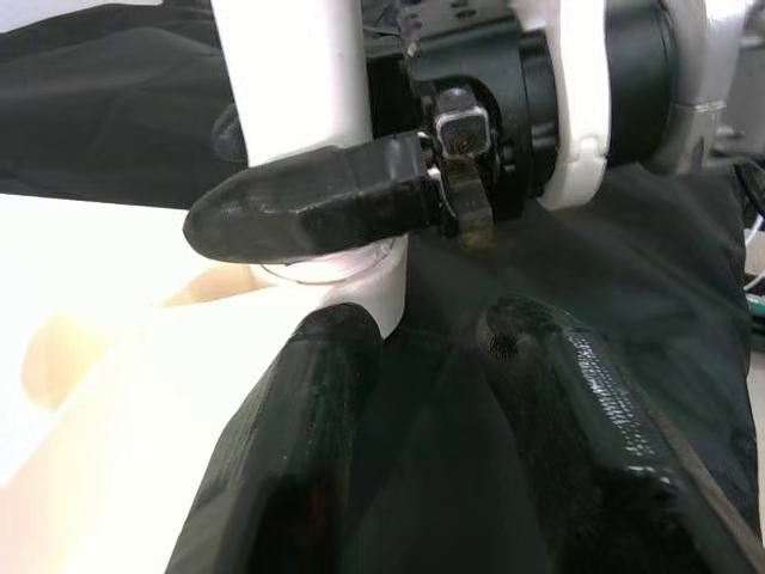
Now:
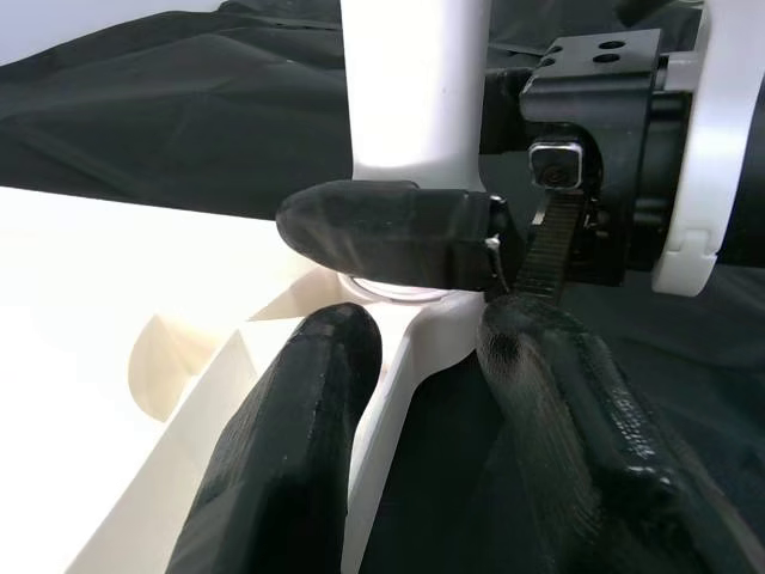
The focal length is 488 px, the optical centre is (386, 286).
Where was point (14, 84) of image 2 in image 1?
out of view
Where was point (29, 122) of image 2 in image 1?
out of view
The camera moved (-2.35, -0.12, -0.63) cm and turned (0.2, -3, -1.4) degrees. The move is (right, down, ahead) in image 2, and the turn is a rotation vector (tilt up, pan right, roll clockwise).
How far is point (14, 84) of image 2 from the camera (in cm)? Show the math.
Same point in image 1: out of view, so can't triangulate
Depth by eye ~ 44.7 cm
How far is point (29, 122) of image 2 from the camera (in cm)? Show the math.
Same point in image 1: out of view, so can't triangulate
Depth by eye ~ 39.3 cm
